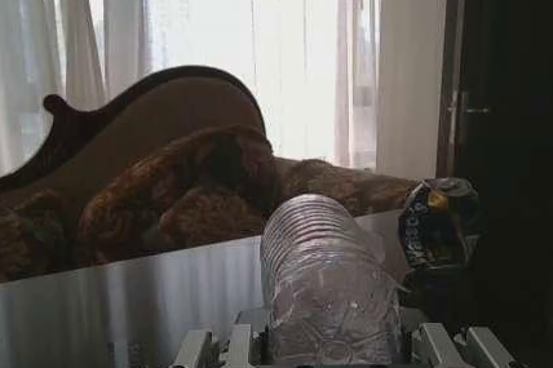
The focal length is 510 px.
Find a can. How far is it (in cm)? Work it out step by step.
Pixel: (436, 224)
Opposite edges: (439, 178), (439, 270)
Size in the image = 270 − 178 = 92 px
True size ≈ 9.8 cm
Depth = focal length × true size / size in the image = 510 × 9.8 / 92 = 54.3 cm
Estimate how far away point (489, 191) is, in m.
2.416
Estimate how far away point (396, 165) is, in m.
2.585
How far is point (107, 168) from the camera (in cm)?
165.1
